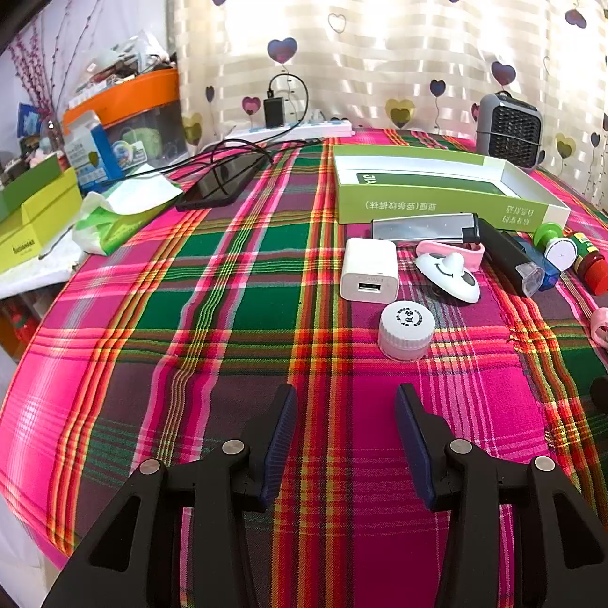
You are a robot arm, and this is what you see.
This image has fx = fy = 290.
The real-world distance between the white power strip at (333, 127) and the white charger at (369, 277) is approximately 46.5 centimetres.
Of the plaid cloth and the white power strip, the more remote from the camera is the white power strip.
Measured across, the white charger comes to 3.1 centimetres.
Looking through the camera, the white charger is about 15.6 centimetres away.
